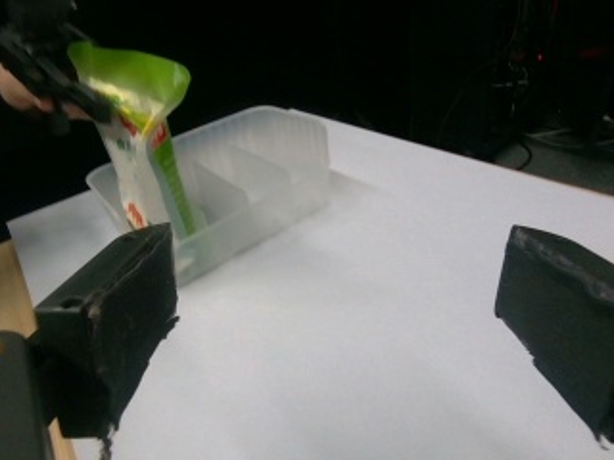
- camera to point (187, 110) distance pls
In centimetres, please. No need to be exact. Spell it out.
- one hundred thirty centimetres
- camera to point (503, 160) distance pls
In centimetres, please. No need to be exact. Spell it out.
- one hundred seventy-five centimetres
- camera to point (499, 39) distance pls
In centimetres, please. No need to be exact. Spell it out.
- one hundred fifty-three centimetres
- camera to point (570, 45) distance pls
In centimetres, please. No need to be exact. Spell it out.
- one hundred seventy-five centimetres
- camera to point (411, 390) distance pls
In centimetres, please. No need to be exact. Spell it out.
- twenty-eight centimetres
- camera to point (77, 234) distance pls
In centimetres, please. No need to be exact. Spell it out.
- fifty-two centimetres
- Looking at this photo, what's the depth of point (448, 171) in centimetres? No need to be exact. Spell it out.
- fifty-one centimetres
